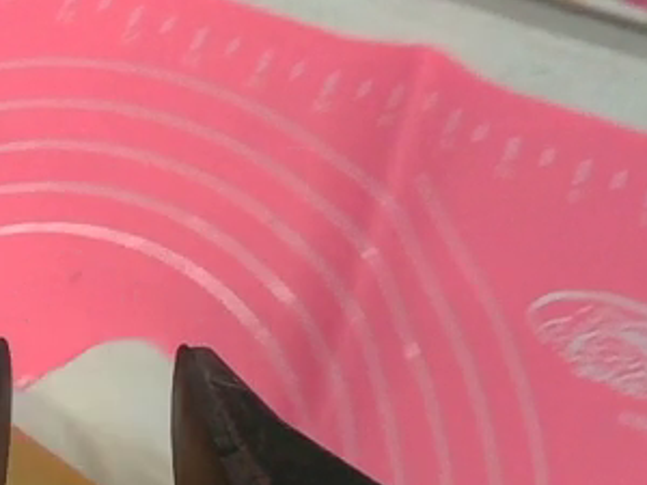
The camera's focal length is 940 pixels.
The estimated distance from the surface at (551,294) to the surface at (540,212) is 2.2 cm.
From the viewpoint of this photo, the surface at (182,255) is 25.3 cm away.
Looking through the camera, the surface at (171,442) is about 24.1 cm away.
The surface at (589,335) and the surface at (531,145) sit about 5.3 cm from each other.
The vector from the surface at (95,218) to the surface at (171,442) has a length of 6.4 cm.
